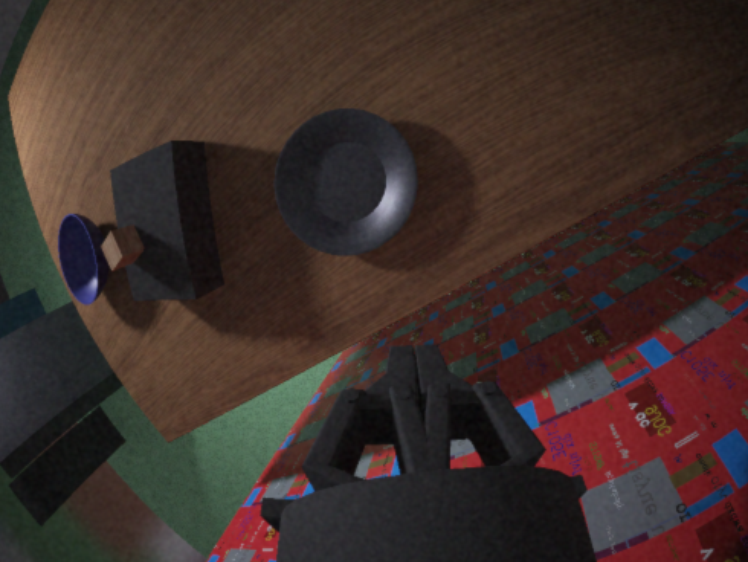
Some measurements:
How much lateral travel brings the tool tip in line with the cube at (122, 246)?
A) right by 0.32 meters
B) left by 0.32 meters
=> B) left by 0.32 meters
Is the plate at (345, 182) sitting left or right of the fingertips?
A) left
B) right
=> A) left
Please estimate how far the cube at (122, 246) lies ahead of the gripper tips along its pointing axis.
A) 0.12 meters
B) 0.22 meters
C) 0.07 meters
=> B) 0.22 meters
